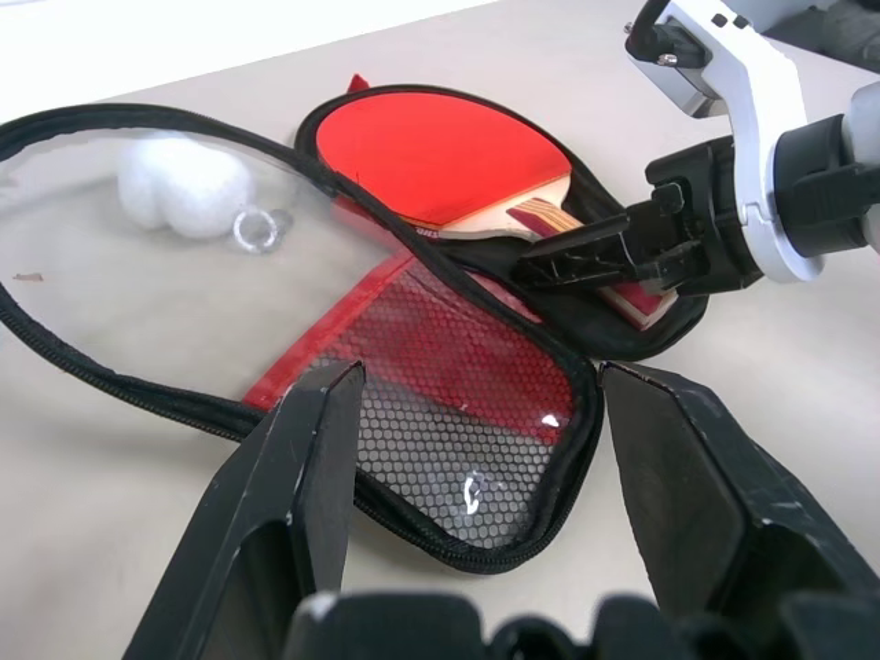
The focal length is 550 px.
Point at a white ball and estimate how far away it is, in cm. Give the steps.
Position in the image: (180, 191)
Opposite edges: (183, 234), (222, 152)
Apparent size = sqrt((222 - 183)**2 + (234 - 152)**2) = 91 px
Physical size ~ 4.7 cm
Depth = focal length * physical size / apparent size = 550 * 4.7 / 91 = 28.4 cm
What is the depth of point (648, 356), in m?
0.253
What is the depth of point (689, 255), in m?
0.220
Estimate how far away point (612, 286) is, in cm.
26.1
